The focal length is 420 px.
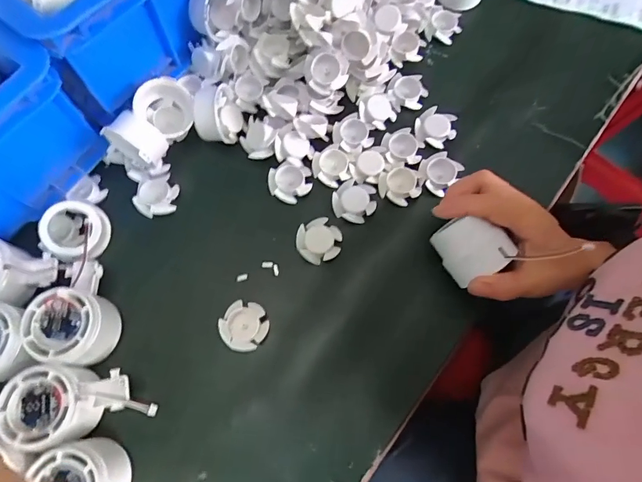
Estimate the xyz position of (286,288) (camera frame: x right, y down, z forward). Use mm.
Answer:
(-32, 44, 390)

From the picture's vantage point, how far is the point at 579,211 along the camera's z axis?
40.1 cm

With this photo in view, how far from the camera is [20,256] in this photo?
0.364 metres

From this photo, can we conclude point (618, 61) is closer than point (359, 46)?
No

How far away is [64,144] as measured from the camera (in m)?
0.387

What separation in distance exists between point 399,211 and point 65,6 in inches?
12.57

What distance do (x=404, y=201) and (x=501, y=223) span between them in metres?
0.098

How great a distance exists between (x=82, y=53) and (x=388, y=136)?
27.3cm

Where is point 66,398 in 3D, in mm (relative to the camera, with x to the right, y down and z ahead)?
(-186, 115, 309)

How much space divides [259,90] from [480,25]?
265 millimetres

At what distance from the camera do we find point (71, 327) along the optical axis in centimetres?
32.8

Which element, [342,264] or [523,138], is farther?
[523,138]

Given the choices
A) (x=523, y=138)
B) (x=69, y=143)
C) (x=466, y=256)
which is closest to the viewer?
(x=466, y=256)

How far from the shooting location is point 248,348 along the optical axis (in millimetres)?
361

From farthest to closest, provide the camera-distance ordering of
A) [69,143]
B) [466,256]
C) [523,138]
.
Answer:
[523,138] → [69,143] → [466,256]

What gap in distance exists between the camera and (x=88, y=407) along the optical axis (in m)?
0.327

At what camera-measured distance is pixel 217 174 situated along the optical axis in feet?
1.384

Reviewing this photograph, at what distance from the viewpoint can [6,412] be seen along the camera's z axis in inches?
11.99

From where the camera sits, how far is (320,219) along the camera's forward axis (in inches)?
15.46

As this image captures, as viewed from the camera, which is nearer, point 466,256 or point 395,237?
point 466,256

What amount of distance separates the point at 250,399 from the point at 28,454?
162mm

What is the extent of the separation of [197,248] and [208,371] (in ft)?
0.364

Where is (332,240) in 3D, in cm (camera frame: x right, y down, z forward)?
(1.1, 0.0, 39.0)
